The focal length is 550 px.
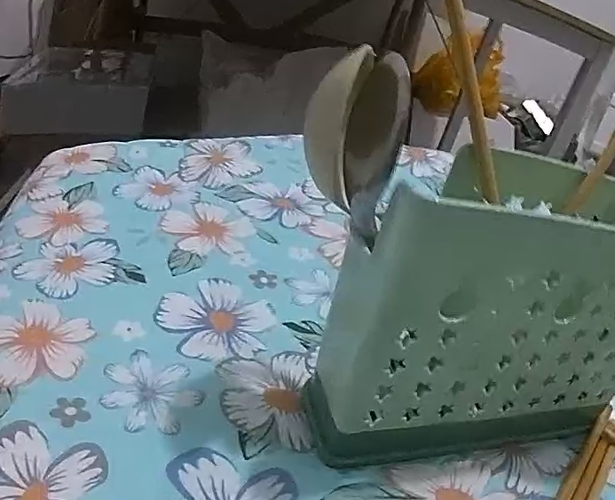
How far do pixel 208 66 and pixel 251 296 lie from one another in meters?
1.010

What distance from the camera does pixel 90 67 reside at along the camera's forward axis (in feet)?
3.298

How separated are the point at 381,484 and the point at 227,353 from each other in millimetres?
107

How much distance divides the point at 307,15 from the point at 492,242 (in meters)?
1.590

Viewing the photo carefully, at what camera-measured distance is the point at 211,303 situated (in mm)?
318

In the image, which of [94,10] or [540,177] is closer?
[540,177]

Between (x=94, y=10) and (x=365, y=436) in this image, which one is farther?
(x=94, y=10)

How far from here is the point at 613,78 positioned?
6.656ft

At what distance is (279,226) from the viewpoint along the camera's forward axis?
40.8 cm

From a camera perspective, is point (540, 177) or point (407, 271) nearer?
point (407, 271)

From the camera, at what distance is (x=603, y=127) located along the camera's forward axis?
193.1 cm

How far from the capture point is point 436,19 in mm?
1794

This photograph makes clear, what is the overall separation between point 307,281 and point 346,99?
0.189 meters

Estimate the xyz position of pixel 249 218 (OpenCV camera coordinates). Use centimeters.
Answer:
(-4.4, -2.5, 41.1)

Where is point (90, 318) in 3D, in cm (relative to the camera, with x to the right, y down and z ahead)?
(-12.1, 3.2, 28.4)

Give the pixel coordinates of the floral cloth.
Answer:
(77, 415)

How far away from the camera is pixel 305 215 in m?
0.427

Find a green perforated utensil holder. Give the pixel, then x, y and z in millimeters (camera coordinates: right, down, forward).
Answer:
[503, 335], at (83, 35, 218)

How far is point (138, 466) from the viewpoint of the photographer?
21.3 centimetres
